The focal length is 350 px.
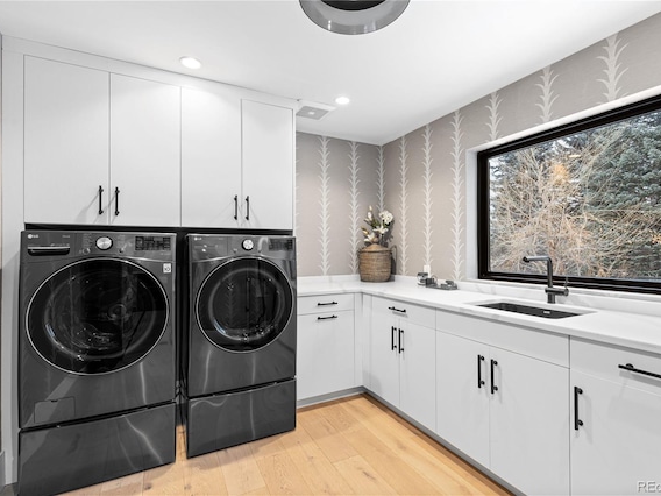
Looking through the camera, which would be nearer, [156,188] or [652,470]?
[652,470]

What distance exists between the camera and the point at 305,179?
330 cm

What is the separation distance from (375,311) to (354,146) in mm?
1773

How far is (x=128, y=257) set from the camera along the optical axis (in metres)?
1.87

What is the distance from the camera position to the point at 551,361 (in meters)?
1.46

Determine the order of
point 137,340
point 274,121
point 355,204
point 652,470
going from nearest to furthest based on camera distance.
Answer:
point 652,470, point 137,340, point 274,121, point 355,204

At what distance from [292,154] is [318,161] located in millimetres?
806

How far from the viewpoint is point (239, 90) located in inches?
95.6

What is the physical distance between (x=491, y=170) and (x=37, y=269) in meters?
2.89

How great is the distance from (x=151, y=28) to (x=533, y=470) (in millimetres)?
2765

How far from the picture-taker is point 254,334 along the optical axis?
2197 millimetres

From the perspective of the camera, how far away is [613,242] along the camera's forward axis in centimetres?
193

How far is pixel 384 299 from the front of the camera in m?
2.57

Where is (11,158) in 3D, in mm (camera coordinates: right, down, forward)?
(-1634, -456, 1854)

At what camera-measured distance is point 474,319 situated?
5.99ft

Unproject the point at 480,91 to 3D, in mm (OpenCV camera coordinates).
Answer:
(1050, -1097, 2445)

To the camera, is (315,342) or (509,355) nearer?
(509,355)

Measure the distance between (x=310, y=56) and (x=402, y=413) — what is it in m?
2.37

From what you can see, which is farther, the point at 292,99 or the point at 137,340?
the point at 292,99

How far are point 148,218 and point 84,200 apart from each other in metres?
0.33

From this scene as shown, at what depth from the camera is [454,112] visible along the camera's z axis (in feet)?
9.17

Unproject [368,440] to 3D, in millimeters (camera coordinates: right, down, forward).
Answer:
(237, 1192, 2178)

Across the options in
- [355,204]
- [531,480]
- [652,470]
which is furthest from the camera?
[355,204]
